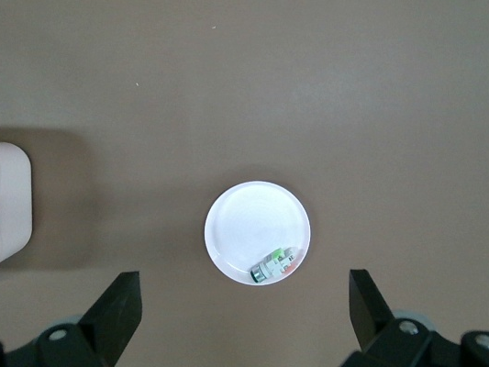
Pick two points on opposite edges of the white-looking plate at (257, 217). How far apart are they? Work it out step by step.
Real span ≈ 18.4 cm
Edges: (205, 233), (309, 233)
Span in pixels = 309 − 205 = 104 px
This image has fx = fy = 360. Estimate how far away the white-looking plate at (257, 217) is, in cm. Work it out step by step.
Distance = focal length × real span ÷ span in pixels = 360 × 18.4 ÷ 104 = 63.7 cm
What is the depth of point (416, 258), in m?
0.64
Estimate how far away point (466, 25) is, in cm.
61.6
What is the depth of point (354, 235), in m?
0.63
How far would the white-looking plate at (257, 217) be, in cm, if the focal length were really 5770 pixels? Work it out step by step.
Distance = focal length × real span ÷ span in pixels = 5770 × 18.4 ÷ 104 = 1020.8 cm
